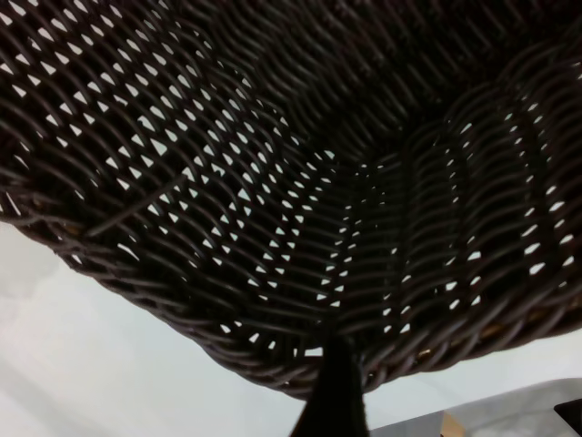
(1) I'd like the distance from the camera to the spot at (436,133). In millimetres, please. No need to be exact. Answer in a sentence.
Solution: I'd say 206 millimetres.
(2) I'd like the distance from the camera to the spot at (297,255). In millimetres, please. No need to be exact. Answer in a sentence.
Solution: I'd say 197 millimetres.
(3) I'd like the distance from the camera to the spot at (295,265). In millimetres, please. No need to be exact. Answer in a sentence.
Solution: I'd say 195 millimetres.
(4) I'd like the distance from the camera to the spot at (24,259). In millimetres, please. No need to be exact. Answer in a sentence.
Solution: I'd say 392 millimetres.
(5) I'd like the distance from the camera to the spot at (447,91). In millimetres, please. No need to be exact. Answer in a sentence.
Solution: I'd say 208 millimetres.
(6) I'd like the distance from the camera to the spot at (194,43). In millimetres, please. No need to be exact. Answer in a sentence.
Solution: I'd say 211 millimetres.
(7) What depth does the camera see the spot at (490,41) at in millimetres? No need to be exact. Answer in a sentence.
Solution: The camera is 193 millimetres from the spot at (490,41).
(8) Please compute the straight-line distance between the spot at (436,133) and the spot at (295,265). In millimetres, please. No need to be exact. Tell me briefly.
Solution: Roughly 72 millimetres.
